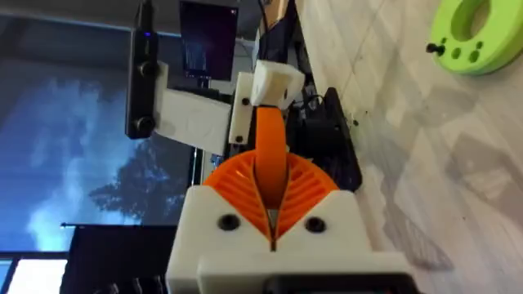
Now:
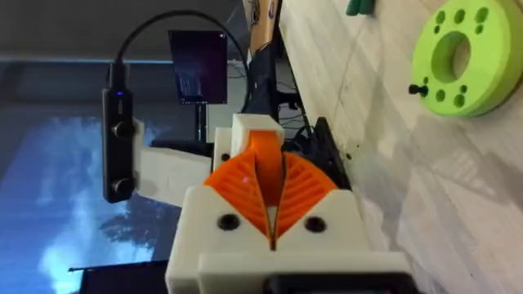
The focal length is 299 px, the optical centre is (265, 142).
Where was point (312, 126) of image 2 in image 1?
[321, 96]
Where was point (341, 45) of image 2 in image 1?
[360, 17]
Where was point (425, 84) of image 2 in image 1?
[442, 44]
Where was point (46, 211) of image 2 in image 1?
[40, 170]
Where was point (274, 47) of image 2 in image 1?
[289, 23]
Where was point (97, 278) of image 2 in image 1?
[87, 239]
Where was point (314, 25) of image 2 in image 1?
out of view
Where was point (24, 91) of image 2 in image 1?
[25, 48]
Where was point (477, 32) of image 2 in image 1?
out of view
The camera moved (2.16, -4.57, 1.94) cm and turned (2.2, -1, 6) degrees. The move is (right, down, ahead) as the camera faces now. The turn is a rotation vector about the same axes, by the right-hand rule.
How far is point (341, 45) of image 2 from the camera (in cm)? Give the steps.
In image 1: (360, 17)
Lens distortion: small
Corrected for the turn = (360, 17) rotated by (-2.2, 1, -6) degrees = (351, 20)
Shift in y = 20 - 45 = -25 px
Pixels from centre = 20 - 142 = -122 px
Depth = (focal length · move down - pixels from centre · move ahead) / shift = (299 · (-4.57) - (-122) · 1.94) / (-25) = (-1366.43 - (-236.68)) / (-25) = -1129.75 / (-25) = 45.2 cm
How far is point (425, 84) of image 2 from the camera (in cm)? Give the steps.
In image 1: (442, 44)
Lens distortion: small
Corrected for the turn = (442, 44) rotated by (-2.2, 1, -6) degrees = (436, 38)
Shift in y = 38 - 84 = -46 px
Pixels from centre = 38 - 142 = -104 px
Depth = (focal length · move down - pixels from centre · move ahead) / shift = (299 · (-4.57) - (-104) · 1.94) / (-46) = (-1366.43 - (-201.76)) / (-46) = -1164.67 / (-46) = 25.3 cm
